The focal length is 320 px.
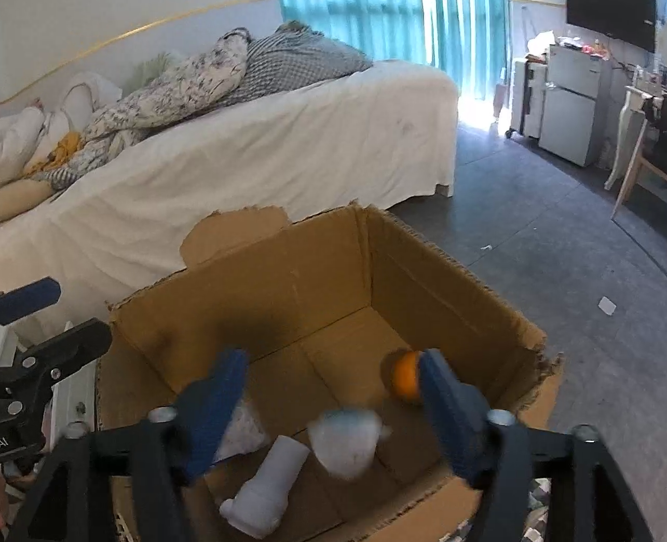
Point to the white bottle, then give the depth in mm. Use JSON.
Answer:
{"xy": [268, 491], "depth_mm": 215}

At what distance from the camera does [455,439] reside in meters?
0.07

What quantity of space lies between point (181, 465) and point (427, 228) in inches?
52.41

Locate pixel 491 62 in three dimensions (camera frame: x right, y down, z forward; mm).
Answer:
(1426, -1876, 2175)

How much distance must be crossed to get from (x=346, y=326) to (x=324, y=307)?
0.04 metres

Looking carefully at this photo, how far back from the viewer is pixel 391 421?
11.12 inches

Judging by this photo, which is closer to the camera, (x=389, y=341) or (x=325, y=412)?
(x=325, y=412)

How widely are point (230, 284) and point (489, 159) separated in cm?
196.2

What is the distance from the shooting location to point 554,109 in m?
1.57

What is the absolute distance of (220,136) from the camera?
793 millimetres

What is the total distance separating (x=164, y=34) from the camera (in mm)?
1435

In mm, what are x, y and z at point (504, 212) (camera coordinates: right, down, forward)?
(799, -273, 1326)

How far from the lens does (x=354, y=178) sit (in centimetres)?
108.6

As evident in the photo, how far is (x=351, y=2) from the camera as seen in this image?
2019 millimetres

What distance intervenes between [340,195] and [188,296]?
2.893 feet

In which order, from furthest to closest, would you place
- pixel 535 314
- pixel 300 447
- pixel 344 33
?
1. pixel 344 33
2. pixel 535 314
3. pixel 300 447

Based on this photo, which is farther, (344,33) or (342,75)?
(344,33)

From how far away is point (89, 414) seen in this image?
496mm
